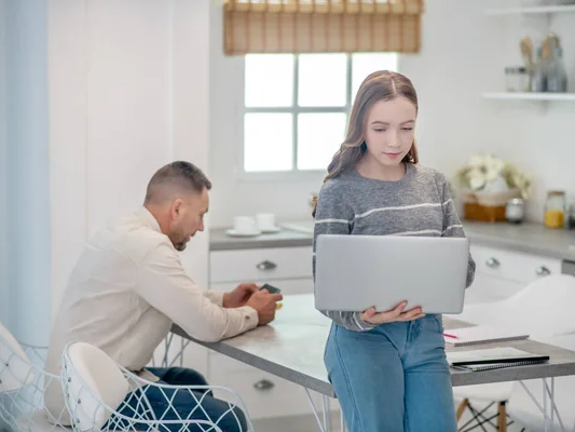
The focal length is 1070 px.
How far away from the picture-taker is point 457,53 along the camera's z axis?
18.4ft

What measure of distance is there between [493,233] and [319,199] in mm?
2577

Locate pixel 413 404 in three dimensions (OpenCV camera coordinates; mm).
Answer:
(290, 433, 2458)

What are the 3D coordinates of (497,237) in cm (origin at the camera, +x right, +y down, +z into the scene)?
(96, 10, 486)

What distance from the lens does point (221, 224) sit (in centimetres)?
522

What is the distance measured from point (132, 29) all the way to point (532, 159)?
2.29m

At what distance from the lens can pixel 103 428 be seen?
116 inches

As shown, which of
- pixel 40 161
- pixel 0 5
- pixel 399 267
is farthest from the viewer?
pixel 40 161

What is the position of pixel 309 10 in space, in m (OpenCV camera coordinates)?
(0.10, -0.99, 5.13)

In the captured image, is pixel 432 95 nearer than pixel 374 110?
No

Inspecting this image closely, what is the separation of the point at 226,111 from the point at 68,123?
3.71 ft

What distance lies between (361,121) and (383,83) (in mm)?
105

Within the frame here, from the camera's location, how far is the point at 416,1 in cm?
537

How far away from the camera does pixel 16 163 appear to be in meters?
3.76

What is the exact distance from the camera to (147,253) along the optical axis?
3191 mm

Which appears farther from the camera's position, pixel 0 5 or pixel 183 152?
pixel 183 152

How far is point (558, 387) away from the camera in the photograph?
12.0 ft

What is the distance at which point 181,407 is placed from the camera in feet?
10.0

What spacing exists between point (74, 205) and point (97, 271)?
3.57ft

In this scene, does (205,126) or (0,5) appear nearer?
(0,5)

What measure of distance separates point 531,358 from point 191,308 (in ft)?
3.23

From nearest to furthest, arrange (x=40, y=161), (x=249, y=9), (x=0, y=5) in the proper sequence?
(x=0, y=5) → (x=40, y=161) → (x=249, y=9)

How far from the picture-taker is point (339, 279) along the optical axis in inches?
95.6
